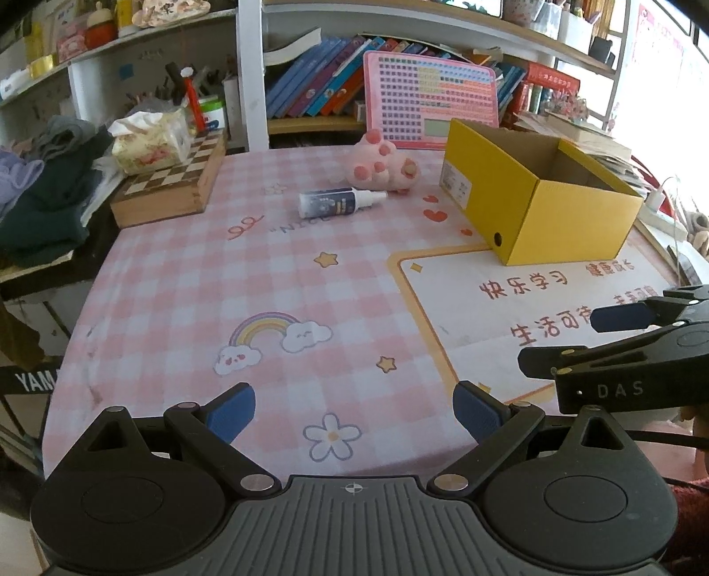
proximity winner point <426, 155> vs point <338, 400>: point <338, 400>
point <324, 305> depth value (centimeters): 30.9
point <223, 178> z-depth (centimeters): 49.6
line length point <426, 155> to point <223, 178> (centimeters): 38.7
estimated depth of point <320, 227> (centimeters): 39.7
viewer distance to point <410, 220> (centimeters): 41.9
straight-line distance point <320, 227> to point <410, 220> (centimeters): 11.7
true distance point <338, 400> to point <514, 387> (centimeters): 14.9
